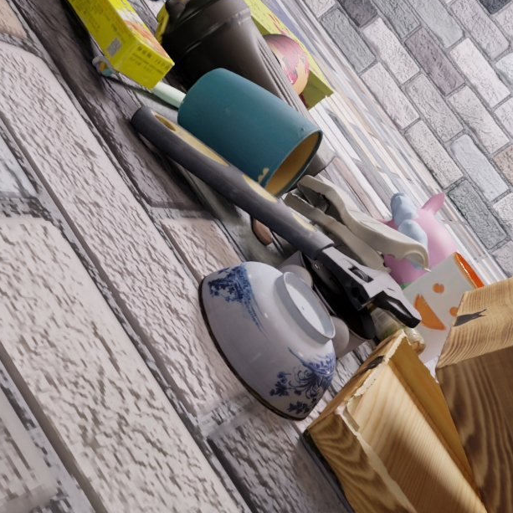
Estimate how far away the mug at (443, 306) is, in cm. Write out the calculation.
Edge pixels: (474, 270), (420, 358)
True size parallel to the image plane ≈ 11.2 cm
Apparent size = √((474 - 420)² + (358 - 270)²) = 103 px
Focal length ≈ 770 px
Distance = focal length · true size / apparent size = 770 · 11.2 / 103 = 83.7 cm
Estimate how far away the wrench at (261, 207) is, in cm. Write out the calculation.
Edge pixels: (133, 112), (416, 326)
True size parallel to the image plane ≈ 27.2 cm
Apparent size = √((416 - 133)² + (326 - 112)²) = 355 px
Distance = focal length · true size / apparent size = 770 · 27.2 / 355 = 59.0 cm
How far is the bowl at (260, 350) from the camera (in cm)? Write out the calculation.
Edge pixels: (211, 272), (307, 416)
True size parallel to the image plane ≈ 11.3 cm
Apparent size = √((307 - 211)² + (416 - 272)²) = 173 px
Distance = focal length · true size / apparent size = 770 · 11.3 / 173 = 50.3 cm
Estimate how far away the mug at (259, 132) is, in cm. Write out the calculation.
Edge pixels: (192, 85), (307, 169)
True size parallel to the image plane ≈ 12.2 cm
Apparent size = √((307 - 192)² + (169 - 85)²) = 142 px
Distance = focal length · true size / apparent size = 770 · 12.2 / 142 = 66.2 cm
